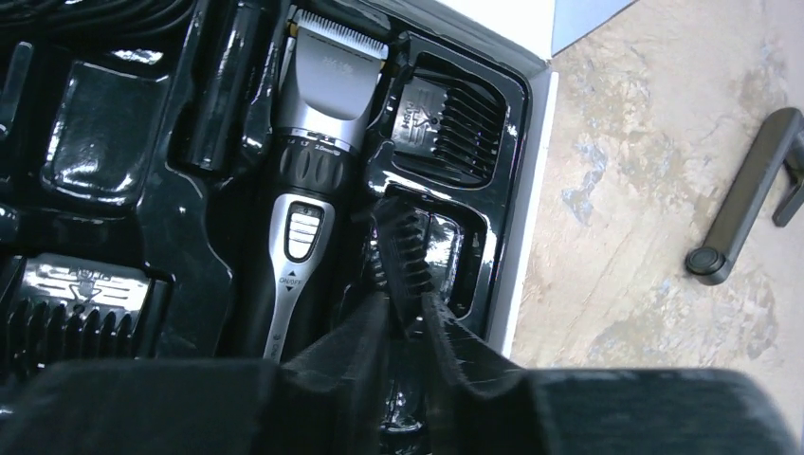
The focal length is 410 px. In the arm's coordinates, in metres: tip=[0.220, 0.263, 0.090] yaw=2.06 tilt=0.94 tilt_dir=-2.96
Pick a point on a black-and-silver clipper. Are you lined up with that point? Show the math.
Black-and-silver clipper: pixel (336, 57)
Spot straight below the gripper: (404, 306)
Offset right in the picture ≈ -0.019 m
Offset up in the picture ≈ 0.103 m
Picture right, in the arm's axes = (cos(yaw), sin(yaw)) = (cos(2.06), sin(2.06)) = (-0.470, 0.883)
Picture up, in the arm's axes = (-sin(yaw), cos(yaw)) = (-0.883, -0.470)
Move = offset right · picture right + offset up · picture up = -0.019 · (-0.470, 0.883) + 0.103 · (-0.883, -0.470) = (-0.082, -0.065) m
Target = tip + move = (0.220, 0.263) + (-0.082, -0.065) = (0.138, 0.198) m
Distance to move = √((-0.082)² + (-0.065)²) = 0.105 m
Lined up (within 0.02 m)? 0.105 ≥ 0.02, so no
